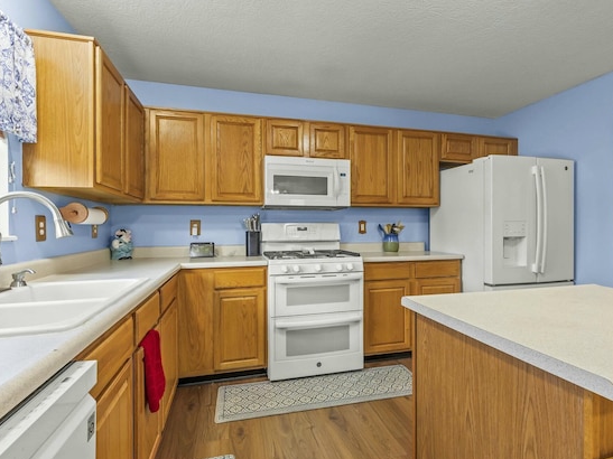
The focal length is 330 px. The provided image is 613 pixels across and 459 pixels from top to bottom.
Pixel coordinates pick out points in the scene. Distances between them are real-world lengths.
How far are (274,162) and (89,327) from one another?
79.6 inches

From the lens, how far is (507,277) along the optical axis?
2650mm

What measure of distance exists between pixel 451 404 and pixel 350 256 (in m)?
1.61

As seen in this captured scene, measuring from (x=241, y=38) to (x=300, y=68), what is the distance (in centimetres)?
55

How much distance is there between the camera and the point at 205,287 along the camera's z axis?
7.92 feet

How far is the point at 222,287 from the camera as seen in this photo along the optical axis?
2441 millimetres

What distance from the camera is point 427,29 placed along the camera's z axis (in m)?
2.05

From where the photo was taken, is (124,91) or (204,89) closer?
(124,91)

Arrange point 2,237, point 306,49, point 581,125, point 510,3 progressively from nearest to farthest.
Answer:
point 2,237 → point 510,3 → point 306,49 → point 581,125

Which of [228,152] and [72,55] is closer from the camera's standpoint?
[72,55]

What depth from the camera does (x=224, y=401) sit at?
2.20 m

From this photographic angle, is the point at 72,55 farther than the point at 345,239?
No

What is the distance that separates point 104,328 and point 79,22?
210cm

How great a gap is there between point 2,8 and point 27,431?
72.0 inches

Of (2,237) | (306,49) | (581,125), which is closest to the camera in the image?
(2,237)

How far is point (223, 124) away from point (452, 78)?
1.93 m

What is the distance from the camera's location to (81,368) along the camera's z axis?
75 cm

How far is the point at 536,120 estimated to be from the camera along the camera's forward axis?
3181mm

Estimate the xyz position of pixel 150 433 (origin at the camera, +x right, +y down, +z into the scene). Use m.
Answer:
(-0.70, 0.93, 1.51)

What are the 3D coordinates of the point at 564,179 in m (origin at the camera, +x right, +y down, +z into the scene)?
(2.22, -0.43, 2.77)

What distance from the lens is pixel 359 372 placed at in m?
2.59

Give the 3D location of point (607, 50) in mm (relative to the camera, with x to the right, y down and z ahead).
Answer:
(2103, -1246, 2235)

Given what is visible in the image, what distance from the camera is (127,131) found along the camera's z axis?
209 cm
